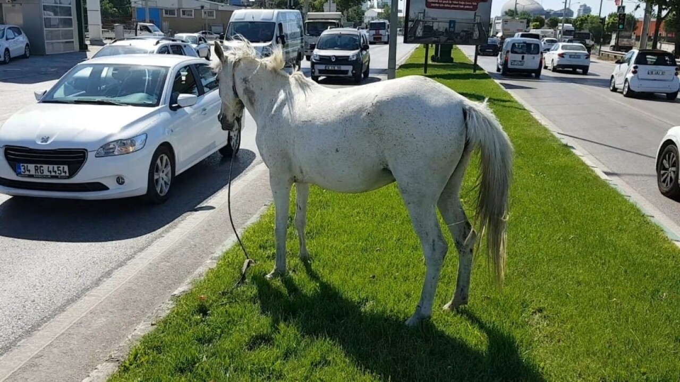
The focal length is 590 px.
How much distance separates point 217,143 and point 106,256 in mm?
4040

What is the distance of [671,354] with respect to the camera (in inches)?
155

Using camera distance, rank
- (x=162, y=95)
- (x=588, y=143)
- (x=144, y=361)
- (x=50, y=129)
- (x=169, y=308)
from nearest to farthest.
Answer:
(x=144, y=361)
(x=169, y=308)
(x=50, y=129)
(x=162, y=95)
(x=588, y=143)

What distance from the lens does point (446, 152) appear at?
4.03 meters

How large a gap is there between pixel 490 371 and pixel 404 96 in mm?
1889

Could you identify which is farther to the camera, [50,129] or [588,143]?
[588,143]

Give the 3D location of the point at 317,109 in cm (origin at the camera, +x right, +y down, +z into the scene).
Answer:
(-18, -64, 463)

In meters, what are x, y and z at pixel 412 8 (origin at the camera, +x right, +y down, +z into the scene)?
(3.25, -8.17, 26.58)

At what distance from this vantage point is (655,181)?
31.8 feet

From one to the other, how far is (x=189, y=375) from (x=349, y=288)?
1615 mm

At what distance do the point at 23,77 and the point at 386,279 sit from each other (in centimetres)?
2510

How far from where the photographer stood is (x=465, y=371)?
3.71 metres

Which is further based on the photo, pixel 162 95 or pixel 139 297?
pixel 162 95

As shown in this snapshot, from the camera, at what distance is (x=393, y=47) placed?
17.7m

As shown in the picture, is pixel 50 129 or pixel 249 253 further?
pixel 50 129

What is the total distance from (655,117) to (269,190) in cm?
1399

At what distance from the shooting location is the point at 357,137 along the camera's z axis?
168 inches

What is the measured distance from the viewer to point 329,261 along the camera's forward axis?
5.47 m

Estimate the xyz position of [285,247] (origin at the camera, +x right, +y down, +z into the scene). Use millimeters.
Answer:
(-480, 491, 5172)

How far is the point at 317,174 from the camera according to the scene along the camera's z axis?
462 cm

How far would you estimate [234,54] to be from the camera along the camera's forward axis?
5215 mm

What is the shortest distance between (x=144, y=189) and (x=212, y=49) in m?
2.65

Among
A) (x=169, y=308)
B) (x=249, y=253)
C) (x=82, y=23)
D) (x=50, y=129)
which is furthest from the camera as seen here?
(x=82, y=23)
